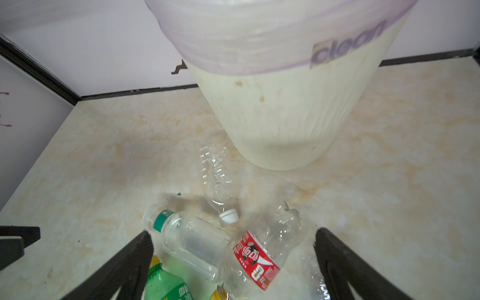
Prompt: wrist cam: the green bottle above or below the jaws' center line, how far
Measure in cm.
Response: The TCP, moving up or down in the tool frame to center on the green bottle, needs to go 18.2 centimetres down.

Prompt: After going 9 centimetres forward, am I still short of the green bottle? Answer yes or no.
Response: No.

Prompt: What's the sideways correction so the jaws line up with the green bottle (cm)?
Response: The side-to-side move that centers the gripper on the green bottle is 9.0 centimetres to the left.

